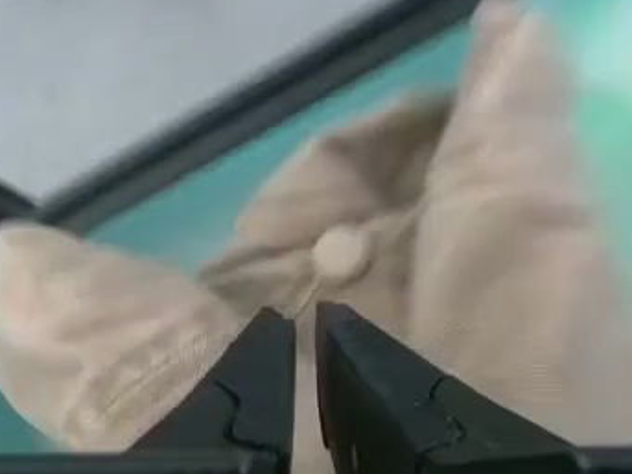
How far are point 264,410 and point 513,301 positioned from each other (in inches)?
4.75

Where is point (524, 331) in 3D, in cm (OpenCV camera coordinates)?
(5.6, 2.5, 17.1)

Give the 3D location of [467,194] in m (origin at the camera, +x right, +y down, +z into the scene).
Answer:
(0.042, -0.012, 0.174)

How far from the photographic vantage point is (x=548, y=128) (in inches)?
7.06

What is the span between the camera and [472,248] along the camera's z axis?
172 millimetres

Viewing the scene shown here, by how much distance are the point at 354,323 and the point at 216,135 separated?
0.16 metres

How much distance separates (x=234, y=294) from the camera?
17.7 centimetres

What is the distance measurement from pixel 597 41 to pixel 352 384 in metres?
0.20

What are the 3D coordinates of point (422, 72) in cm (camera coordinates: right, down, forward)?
(4.1, -6.4, 23.5)

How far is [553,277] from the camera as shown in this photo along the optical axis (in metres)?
0.17

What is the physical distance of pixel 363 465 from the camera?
0.265 feet

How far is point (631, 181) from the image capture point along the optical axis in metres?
0.21

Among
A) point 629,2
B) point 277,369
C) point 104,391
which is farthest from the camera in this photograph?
point 629,2

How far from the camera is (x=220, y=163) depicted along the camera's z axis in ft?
0.78

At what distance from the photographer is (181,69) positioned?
1191mm

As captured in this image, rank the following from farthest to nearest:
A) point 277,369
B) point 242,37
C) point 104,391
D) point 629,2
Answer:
point 242,37 > point 629,2 > point 104,391 > point 277,369

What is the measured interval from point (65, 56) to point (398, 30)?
3.972 feet

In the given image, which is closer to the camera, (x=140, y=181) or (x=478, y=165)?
(x=478, y=165)

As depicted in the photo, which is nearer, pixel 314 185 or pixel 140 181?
pixel 314 185

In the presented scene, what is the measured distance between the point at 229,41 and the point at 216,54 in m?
0.04

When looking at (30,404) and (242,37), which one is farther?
(242,37)

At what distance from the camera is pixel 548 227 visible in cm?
17.4

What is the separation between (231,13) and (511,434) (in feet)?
4.11
